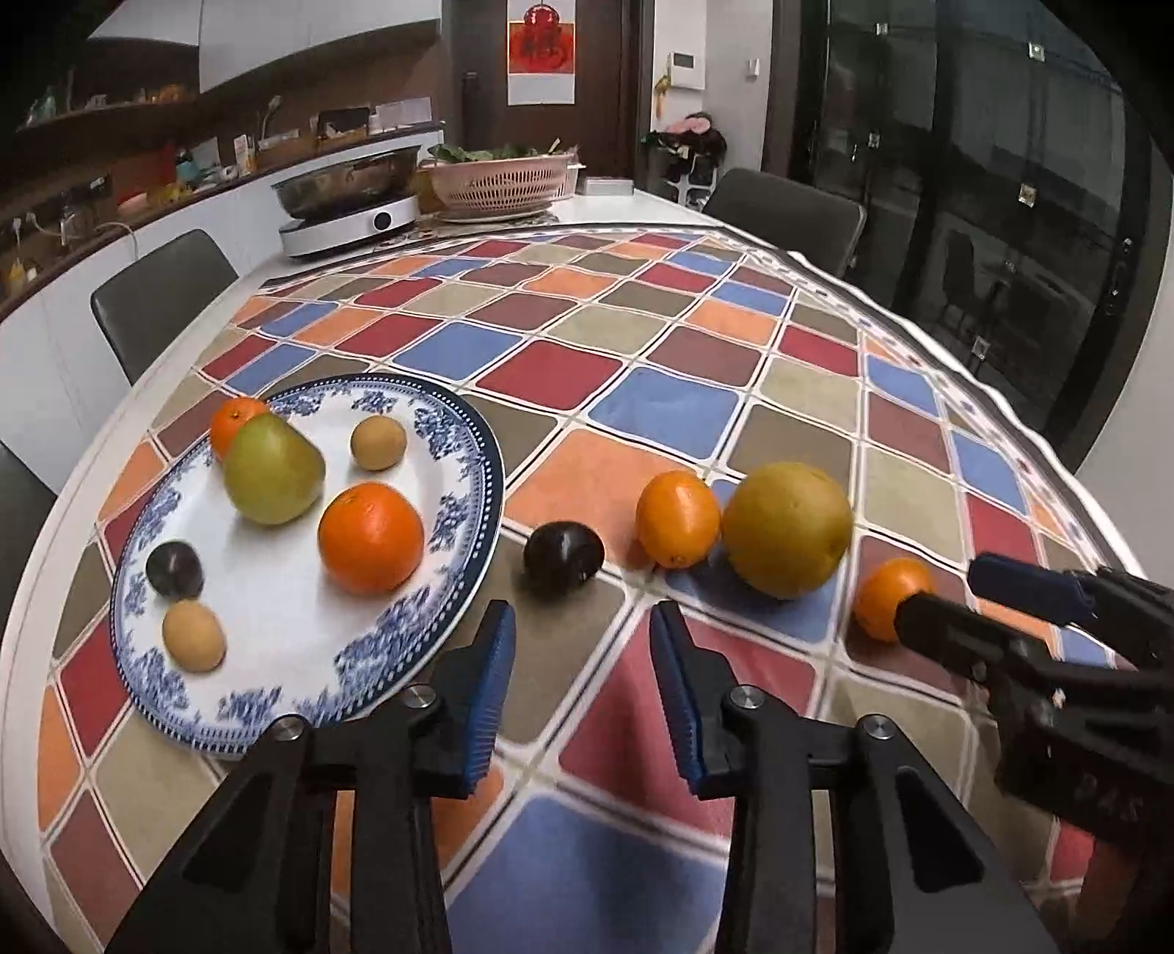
Out of the pan and the big yellow pear, closest to the camera is the big yellow pear.
Seen from the camera, the chequered tablecloth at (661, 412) lies at a depth of 23.8 cm.
Side to side, the width of the dark plum is about 2.8 cm.
When the blue-patterned plate and the pink basket are compared by camera distance, the farther is the pink basket.
